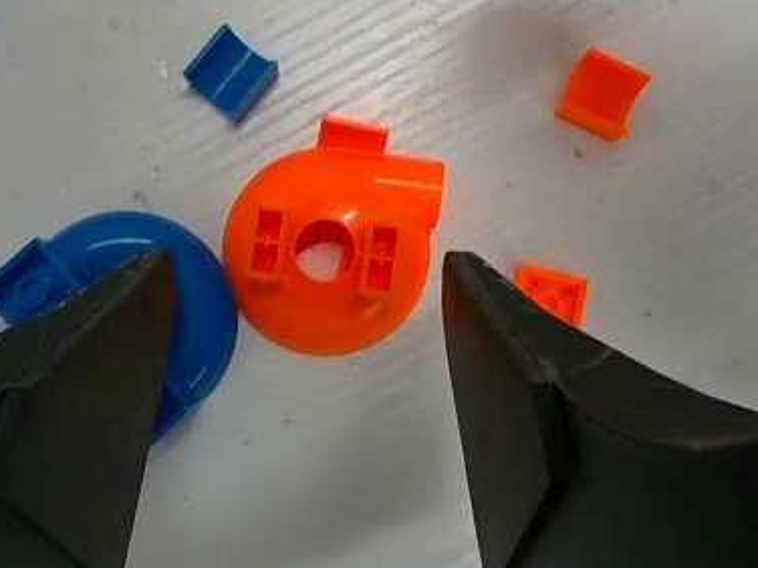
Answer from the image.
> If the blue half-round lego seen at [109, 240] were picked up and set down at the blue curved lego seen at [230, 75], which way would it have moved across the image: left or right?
right
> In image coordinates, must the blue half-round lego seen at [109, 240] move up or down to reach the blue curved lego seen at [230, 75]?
up
